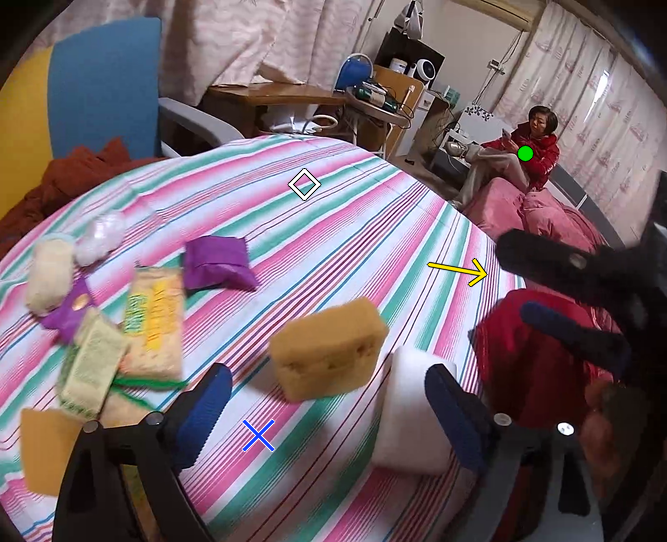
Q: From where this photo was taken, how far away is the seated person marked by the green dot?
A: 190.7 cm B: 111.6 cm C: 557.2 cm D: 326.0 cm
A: B
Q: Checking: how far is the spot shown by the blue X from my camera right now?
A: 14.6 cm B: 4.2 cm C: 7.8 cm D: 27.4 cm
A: A
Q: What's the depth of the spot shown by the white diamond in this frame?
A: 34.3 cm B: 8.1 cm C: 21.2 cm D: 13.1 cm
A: A
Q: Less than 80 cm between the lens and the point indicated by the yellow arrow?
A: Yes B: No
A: A
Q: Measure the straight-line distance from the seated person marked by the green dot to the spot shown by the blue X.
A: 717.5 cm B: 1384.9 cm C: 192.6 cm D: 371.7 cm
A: C
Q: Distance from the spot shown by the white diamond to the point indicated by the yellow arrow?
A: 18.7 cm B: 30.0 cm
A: B
